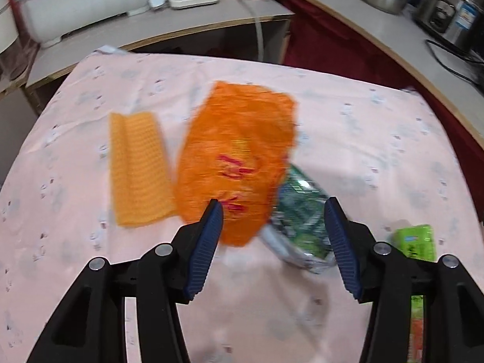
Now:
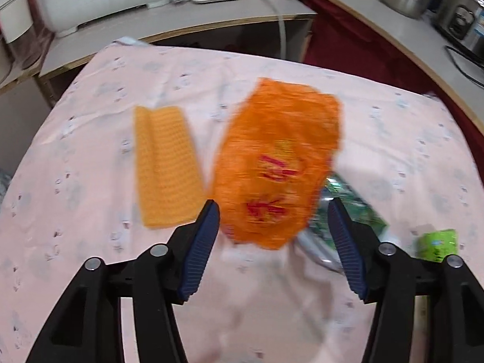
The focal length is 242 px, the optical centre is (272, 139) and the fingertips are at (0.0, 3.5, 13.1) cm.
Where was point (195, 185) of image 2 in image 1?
[163, 186]
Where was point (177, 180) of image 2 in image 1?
[148, 182]
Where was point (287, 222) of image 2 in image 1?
[247, 219]
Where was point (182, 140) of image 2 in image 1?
[153, 144]
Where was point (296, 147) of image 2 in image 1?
[251, 146]
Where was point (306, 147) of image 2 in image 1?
[261, 145]
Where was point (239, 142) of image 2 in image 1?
[198, 144]
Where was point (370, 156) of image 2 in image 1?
[340, 153]
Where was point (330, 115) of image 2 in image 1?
[283, 113]
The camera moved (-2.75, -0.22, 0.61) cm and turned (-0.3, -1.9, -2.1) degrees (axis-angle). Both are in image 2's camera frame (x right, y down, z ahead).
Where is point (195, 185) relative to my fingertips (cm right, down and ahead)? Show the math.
In image 1: (163, 186)
Lens distortion: too large to triangulate
Estimated depth ~ 21.3 cm
Right of the camera ~ -7.1 cm
Down from the camera ~ 4.2 cm
From the fingertips = (right, down, depth) - fingertips = (-7.1, 4.2, 21.3) - (0.0, 3.5, 13.1) = (-7.1, 0.7, 8.2) cm
Between the fingers? no
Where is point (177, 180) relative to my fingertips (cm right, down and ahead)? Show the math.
In image 1: (148, 182)
Lens distortion: too large to triangulate
Estimated depth ~ 21.0 cm
Right of the camera ~ -8.8 cm
Down from the camera ~ 3.8 cm
From the fingertips = (right, down, depth) - fingertips = (-8.8, 3.8, 21.0) - (0.0, 3.5, 13.1) = (-8.8, 0.3, 7.9) cm
Between the fingers? no
